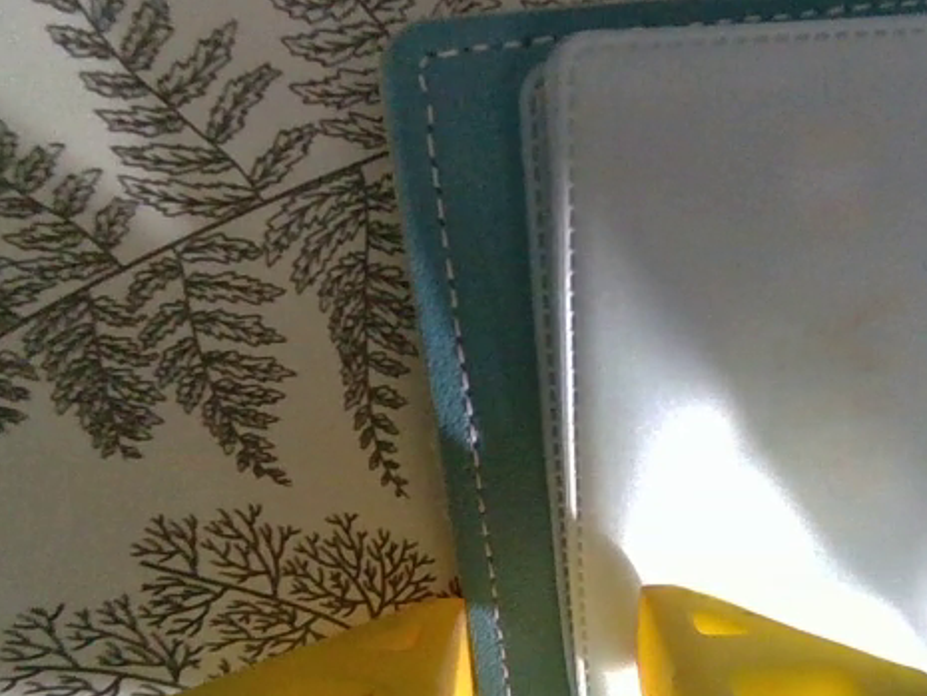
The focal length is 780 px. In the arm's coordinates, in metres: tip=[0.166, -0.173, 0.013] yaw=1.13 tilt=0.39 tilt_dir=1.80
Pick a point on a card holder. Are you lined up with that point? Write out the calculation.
Card holder: at (784, 214)
Where the gripper would land: (556, 628)
Error right in the picture ≈ 0.023 m
Error up in the picture ≈ 0.049 m
Picture right, in the arm's axes = (cos(yaw), sin(yaw)) = (cos(1.13), sin(1.13)) = (0.427, 0.904)
Picture up, in the arm's axes = (-sin(yaw), cos(yaw)) = (-0.904, 0.427)
Move = error right × picture right + error up × picture up = 0.023 × (0.427, 0.904) + 0.049 × (-0.904, 0.427) = (-0.034, 0.042) m
Target = tip + move = (0.166, -0.173) + (-0.034, 0.042) = (0.132, -0.131) m
Distance to move = √((-0.034)² + 0.042²) = 0.054 m
Lined up (within 0.02 m)? 0.054 ≥ 0.02, so no
